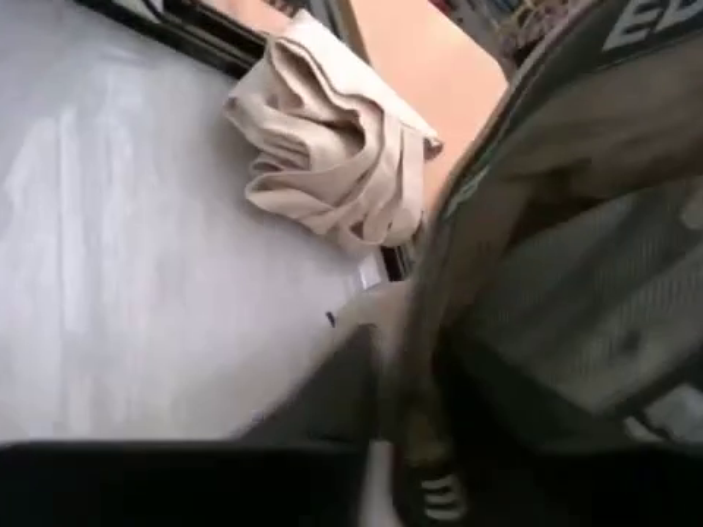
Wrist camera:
Looking at the spot at pixel <579, 425> and the spot at pixel <81, 155>, the one further back is the spot at pixel <81, 155>.
Along the viewing axis, the spot at pixel <220, 30> lies beyond the spot at pixel <142, 434> by 24 cm.
The real-world distance between the spot at pixel <220, 30> and the spot at pixel <221, 344> is approximately 37 cm.
From the viewpoint of this photo, the spot at pixel <390, 277> is 59 cm away.
The spot at pixel <246, 357> appears at a camera distance of 40 cm.
The spot at pixel <81, 155> and the spot at pixel <390, 277> are 36 cm apart.
